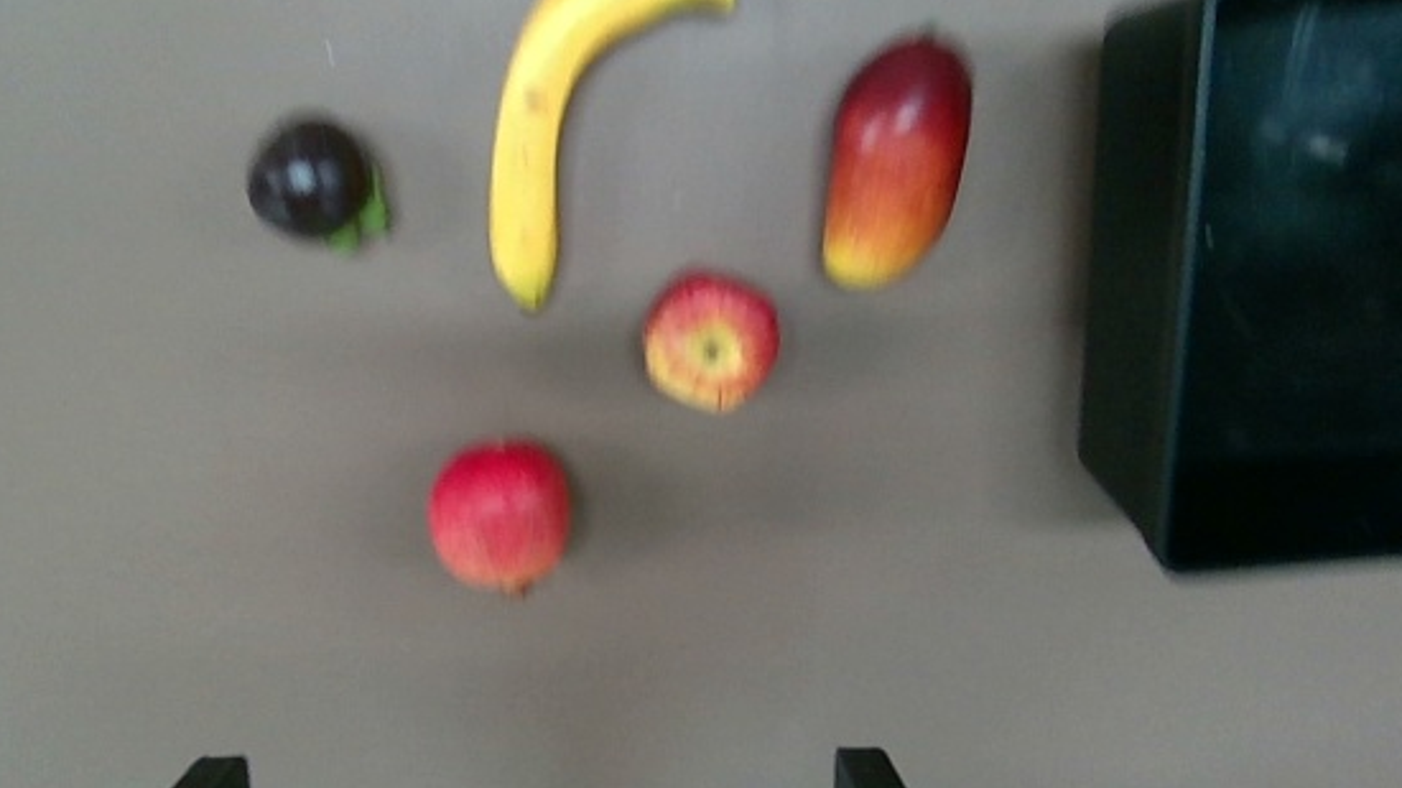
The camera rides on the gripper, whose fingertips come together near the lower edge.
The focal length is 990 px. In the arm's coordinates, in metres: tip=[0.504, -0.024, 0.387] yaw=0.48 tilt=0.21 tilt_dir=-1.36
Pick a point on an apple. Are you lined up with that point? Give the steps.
Apple: pixel (707, 337)
Going straight down, the gripper lands at: (631, 310)
Gap right in the picture ≈ 0.038 m
Gap up in the picture ≈ -0.002 m
Picture right, in the arm's axes = (cos(yaw), sin(yaw)) = (cos(0.48), sin(0.48)) = (0.887, 0.462)
Picture up, in the arm's axes = (-sin(yaw), cos(yaw)) = (-0.462, 0.887)
Move = gap right × picture right + gap up × picture up = 0.038 × (0.887, 0.462) + (-0.002) × (-0.462, 0.887) = (0.035, 0.016) m
New position = tip + move = (0.504, -0.024) + (0.035, 0.016) = (0.539, -0.008) m
Length of the move = √(0.035² + 0.016²) = 0.038 m
Lined up (within 0.02 m)? 0.038 ≥ 0.02, so no
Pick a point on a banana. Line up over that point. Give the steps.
Banana: pixel (546, 98)
Going straight down, the gripper lands at: (631, 310)
Gap right in the picture ≈ -0.037 m
Gap up in the picture ≈ 0.111 m
Picture right, in the arm's axes = (cos(yaw), sin(yaw)) = (cos(0.48), sin(0.48)) = (0.887, 0.462)
Picture up, in the arm's axes = (-sin(yaw), cos(yaw)) = (-0.462, 0.887)
Move = gap right × picture right + gap up × picture up = -0.037 × (0.887, 0.462) + 0.111 × (-0.462, 0.887) = (-0.084, 0.081) m
New position = tip + move = (0.504, -0.024) + (-0.084, 0.081) = (0.420, 0.057) m
Length of the move = √((-0.084)² + 0.081²) = 0.117 m
Already lined up (within 0.02 m)? 0.117 ≥ 0.02, so no
